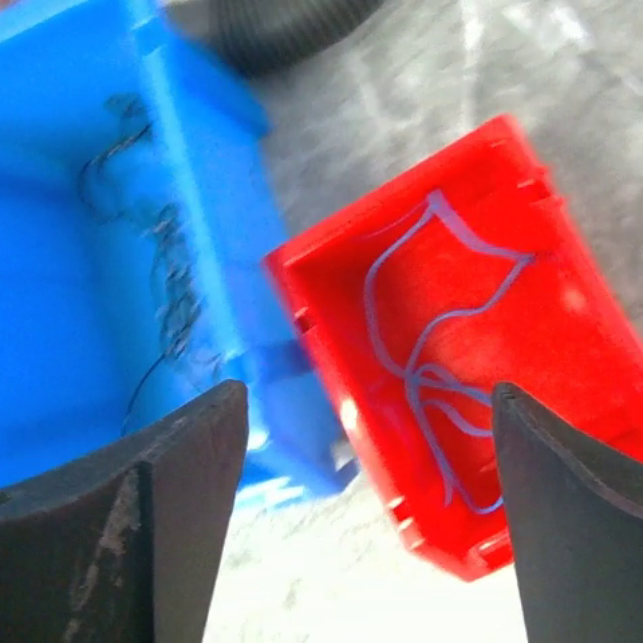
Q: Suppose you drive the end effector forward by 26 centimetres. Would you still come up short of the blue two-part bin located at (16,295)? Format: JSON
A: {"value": false}
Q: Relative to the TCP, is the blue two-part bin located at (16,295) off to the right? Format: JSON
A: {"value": false}
